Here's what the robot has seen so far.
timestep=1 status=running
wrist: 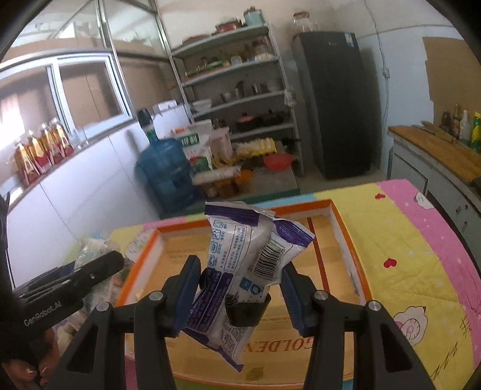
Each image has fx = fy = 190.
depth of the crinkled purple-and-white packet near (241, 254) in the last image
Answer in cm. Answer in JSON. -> {"value_cm": 10.4}
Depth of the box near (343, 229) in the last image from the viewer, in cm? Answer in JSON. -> {"value_cm": 20.5}
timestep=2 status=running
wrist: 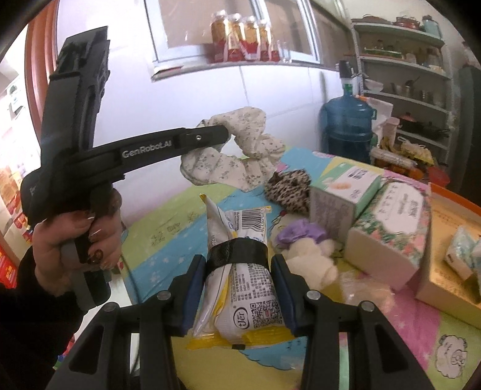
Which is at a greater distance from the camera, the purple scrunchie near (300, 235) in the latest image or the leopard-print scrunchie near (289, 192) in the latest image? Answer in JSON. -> {"value": "leopard-print scrunchie"}
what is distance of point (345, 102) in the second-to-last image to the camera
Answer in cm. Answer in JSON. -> {"value_cm": 137.0}
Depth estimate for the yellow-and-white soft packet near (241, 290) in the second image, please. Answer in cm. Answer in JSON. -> {"value_cm": 8.9}
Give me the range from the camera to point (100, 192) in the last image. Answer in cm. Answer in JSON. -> {"value_cm": 9.5}
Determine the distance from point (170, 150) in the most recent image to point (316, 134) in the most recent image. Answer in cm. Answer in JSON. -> {"value_cm": 90.9}
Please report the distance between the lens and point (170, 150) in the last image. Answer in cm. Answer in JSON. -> {"value_cm": 10.7}
